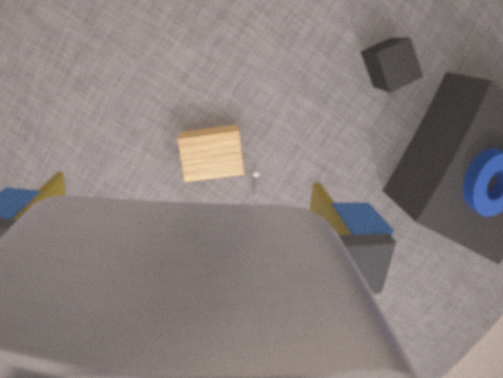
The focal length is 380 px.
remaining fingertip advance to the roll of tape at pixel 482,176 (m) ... 0.14
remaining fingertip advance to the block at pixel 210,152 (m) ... 0.21
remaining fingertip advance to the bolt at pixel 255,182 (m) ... 0.24
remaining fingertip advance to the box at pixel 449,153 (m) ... 0.17
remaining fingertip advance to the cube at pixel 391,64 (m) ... 0.20
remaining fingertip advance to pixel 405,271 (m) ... 0.24
